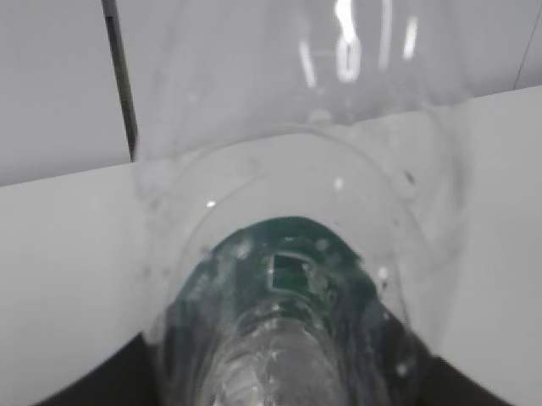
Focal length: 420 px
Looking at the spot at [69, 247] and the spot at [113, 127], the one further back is the spot at [113, 127].
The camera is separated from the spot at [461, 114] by 36.7 cm.
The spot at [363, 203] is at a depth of 25.8 cm.
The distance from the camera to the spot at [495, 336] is 17.5 cm.
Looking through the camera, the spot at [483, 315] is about 18.4 cm away.
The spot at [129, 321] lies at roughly 17.6 cm from the camera.
